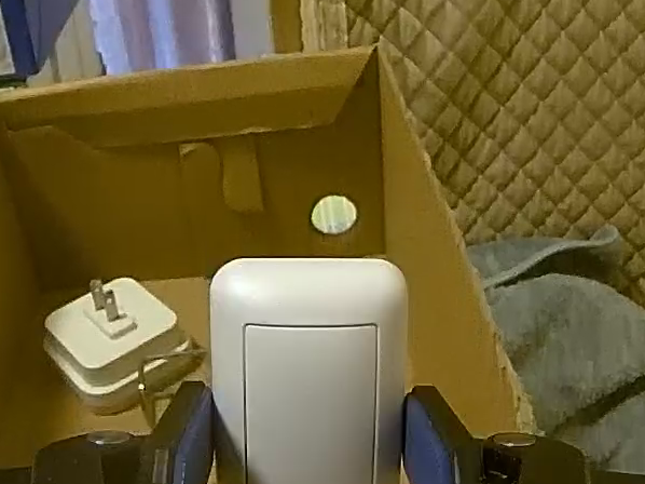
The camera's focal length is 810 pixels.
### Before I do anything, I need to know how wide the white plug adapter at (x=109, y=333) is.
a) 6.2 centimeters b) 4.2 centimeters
a) 6.2 centimeters

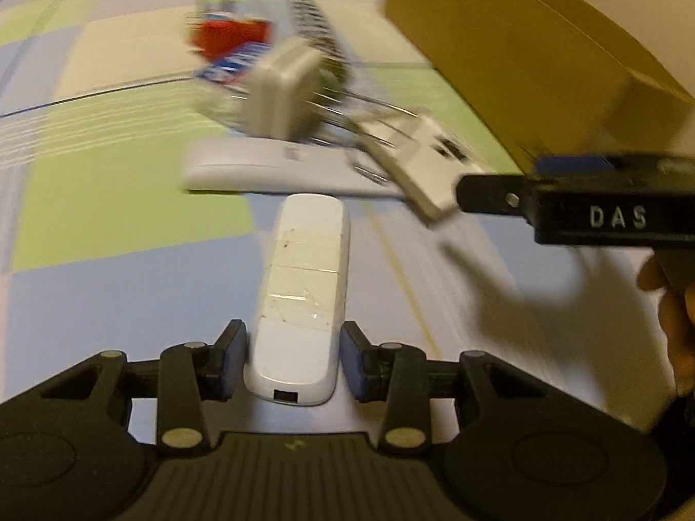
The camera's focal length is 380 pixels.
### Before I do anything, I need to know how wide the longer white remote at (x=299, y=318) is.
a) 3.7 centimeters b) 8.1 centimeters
a) 3.7 centimeters

